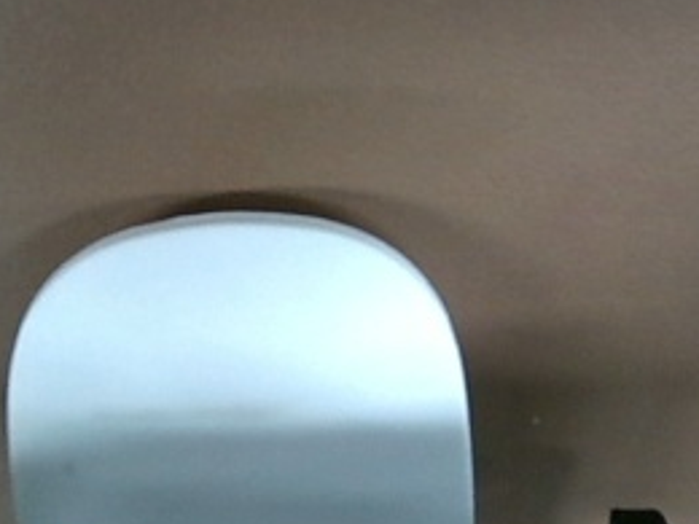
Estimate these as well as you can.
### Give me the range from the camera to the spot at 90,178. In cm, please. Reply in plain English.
Depth: 13.2 cm.

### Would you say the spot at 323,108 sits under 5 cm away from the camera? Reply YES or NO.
NO

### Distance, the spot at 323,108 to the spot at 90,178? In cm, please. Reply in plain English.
That's roughly 3.1 cm.

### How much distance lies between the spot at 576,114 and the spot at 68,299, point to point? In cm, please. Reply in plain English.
~6.7 cm

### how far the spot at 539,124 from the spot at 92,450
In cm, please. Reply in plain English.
About 7.1 cm.

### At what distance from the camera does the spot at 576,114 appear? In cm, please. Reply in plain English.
Looks like 12.9 cm.

